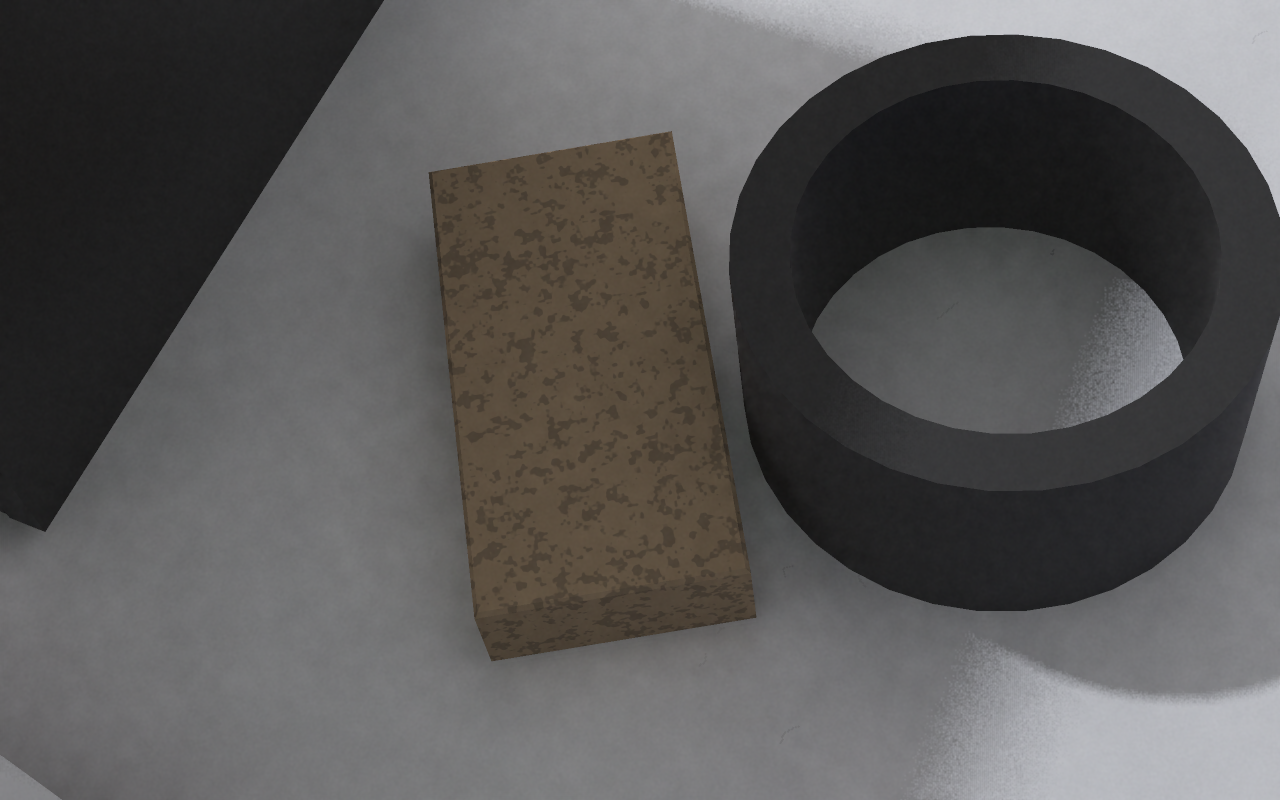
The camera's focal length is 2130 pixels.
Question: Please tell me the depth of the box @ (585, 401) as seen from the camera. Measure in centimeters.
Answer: 40.3 cm

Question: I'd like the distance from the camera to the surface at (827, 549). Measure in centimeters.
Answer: 40.4 cm

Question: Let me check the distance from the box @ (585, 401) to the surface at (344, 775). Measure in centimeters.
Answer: 8.3 cm

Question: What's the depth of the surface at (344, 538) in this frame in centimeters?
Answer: 41.7 cm

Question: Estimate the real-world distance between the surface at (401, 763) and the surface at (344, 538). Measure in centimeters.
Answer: 4.9 cm

